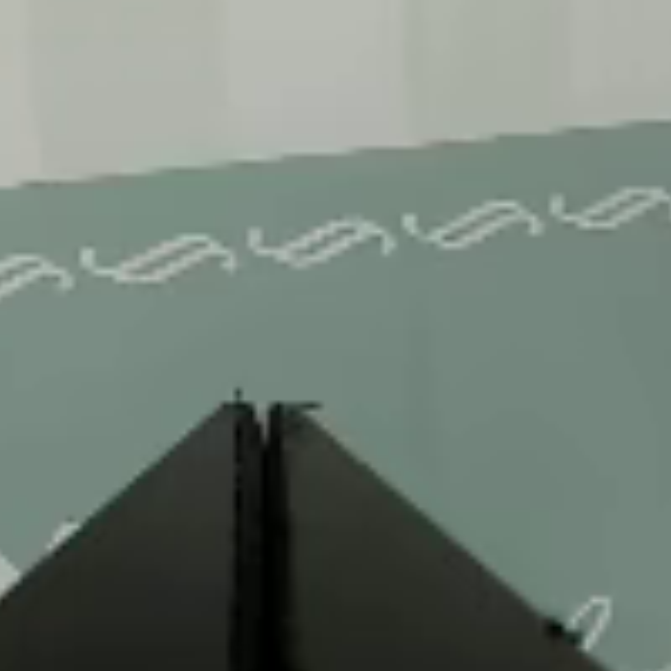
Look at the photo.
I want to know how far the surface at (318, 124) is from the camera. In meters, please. Approximately 0.330 meters.
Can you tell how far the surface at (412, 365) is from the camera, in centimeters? Its depth is about 35.0 centimeters.
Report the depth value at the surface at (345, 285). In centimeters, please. Depth: 34.0 centimeters.
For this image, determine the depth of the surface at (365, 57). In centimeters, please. Estimated at 33.0 centimeters.
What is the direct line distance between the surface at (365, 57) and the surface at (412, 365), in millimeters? Straight line: 68 millimeters.
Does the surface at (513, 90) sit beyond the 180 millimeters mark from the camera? Yes.
